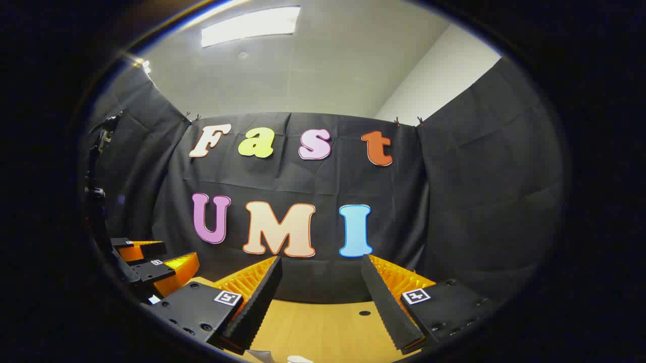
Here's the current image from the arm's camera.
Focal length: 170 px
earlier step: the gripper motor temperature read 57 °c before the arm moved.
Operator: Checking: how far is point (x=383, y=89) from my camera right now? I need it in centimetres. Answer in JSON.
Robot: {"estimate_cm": 189.1}
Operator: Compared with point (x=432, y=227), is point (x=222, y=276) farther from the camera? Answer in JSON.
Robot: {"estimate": false}
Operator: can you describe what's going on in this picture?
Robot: it's a fisheye view of a space closed in by black cloth, with colorful letters spelling "fast umi" on the back. black and orange gripper fingers reach in from the bottom over a light wooden surface, and there's a bright light on the ceiling.
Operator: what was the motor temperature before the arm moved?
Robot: it was 57 °c.
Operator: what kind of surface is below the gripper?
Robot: a light wooden tabletop
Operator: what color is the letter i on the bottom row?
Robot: the letter i is light blue.
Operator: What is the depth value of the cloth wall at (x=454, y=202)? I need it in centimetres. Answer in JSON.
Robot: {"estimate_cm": 66.7}
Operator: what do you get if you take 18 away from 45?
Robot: 45 minus 18 is 27.
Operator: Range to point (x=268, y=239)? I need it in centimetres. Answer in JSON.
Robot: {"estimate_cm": 74.1}
